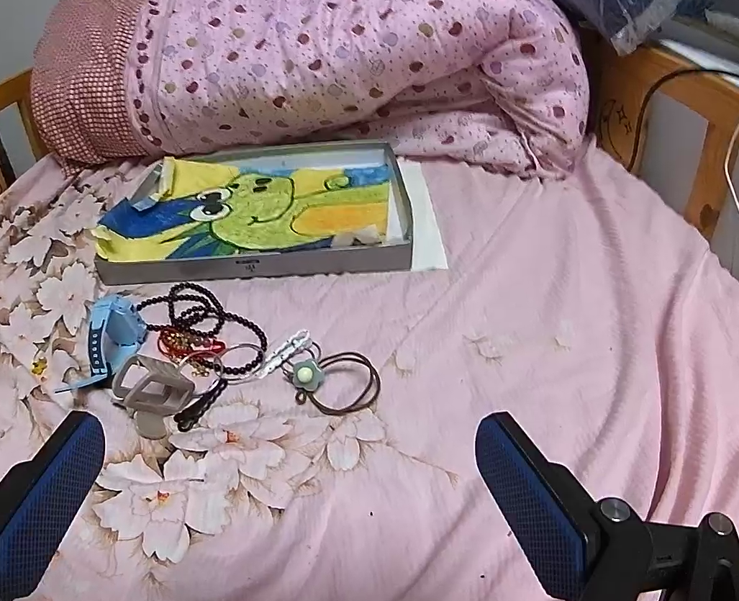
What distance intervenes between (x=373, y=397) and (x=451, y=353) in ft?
0.256

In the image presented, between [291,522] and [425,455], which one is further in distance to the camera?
[425,455]

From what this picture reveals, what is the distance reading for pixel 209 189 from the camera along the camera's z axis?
0.588m

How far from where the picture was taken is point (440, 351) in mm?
357

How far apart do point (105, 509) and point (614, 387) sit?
1.272 feet

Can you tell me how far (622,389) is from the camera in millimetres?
305

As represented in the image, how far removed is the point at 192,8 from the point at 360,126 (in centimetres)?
34.1

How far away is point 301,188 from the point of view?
0.571 m

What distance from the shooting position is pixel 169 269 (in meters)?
0.426

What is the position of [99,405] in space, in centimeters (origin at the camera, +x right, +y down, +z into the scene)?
(-22.0, 9.0, 31.1)

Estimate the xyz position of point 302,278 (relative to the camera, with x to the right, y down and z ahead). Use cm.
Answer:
(-6.7, -2.2, 44.1)

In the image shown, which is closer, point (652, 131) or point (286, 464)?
point (286, 464)

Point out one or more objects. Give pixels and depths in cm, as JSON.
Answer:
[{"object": "green flower", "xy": [305, 374], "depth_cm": 33.2}, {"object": "grey tray", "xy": [255, 268], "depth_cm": 43.3}, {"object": "blue watch", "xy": [111, 335], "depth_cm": 35.7}]

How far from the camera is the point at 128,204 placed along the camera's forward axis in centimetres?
50.6

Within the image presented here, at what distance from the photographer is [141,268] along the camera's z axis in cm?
42.2

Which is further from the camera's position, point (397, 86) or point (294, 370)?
point (397, 86)

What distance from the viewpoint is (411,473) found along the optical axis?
0.279 metres

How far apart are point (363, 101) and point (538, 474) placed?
1.885 feet
